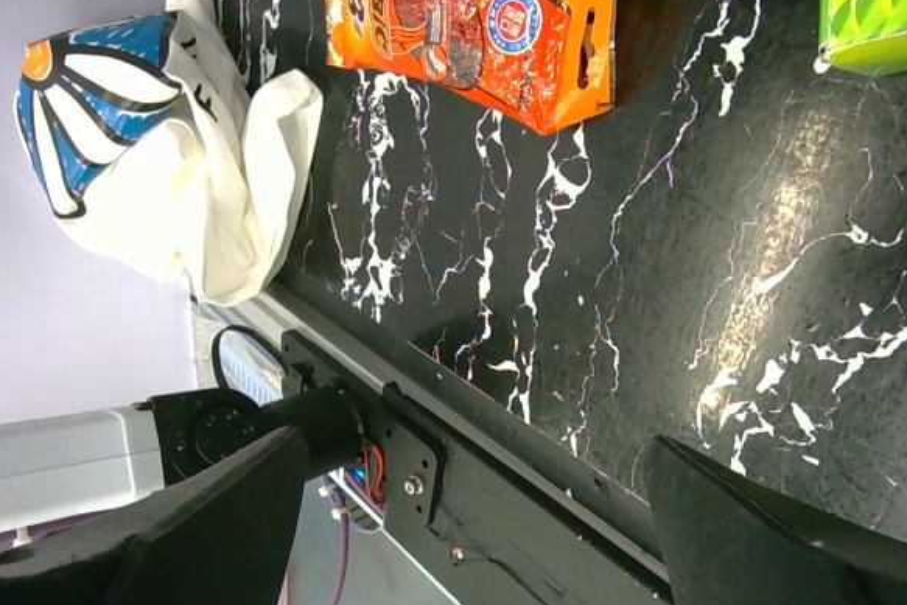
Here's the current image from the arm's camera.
How far apart are the fingertips and the orange packet at (526, 53)?
=> About 7.3 in.
Tell the distance of the fingers tips to the lime-green pack at (876, 33).
=> About 5.6 in.
